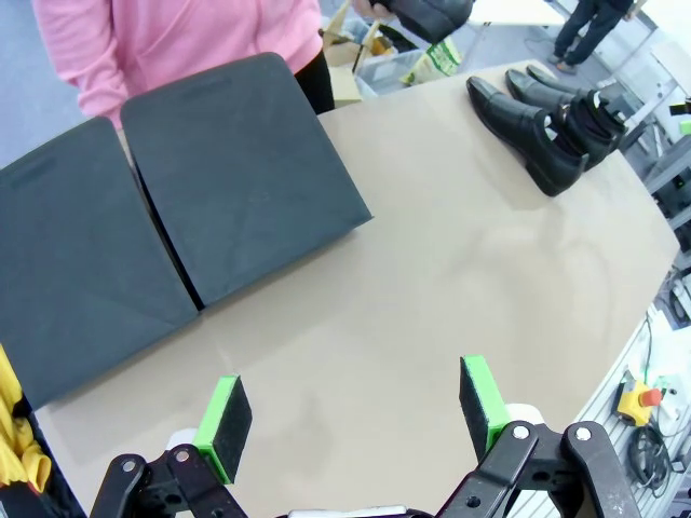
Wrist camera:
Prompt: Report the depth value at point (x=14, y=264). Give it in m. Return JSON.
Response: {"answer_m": 0.296}

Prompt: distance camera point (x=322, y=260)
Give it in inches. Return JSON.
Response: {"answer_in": 19.1}

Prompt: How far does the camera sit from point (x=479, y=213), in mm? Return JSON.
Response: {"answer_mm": 576}

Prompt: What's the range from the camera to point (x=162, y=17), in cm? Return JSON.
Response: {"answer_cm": 39.7}

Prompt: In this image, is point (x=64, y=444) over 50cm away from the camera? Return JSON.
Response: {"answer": false}

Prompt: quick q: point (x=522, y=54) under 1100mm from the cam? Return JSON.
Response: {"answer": false}

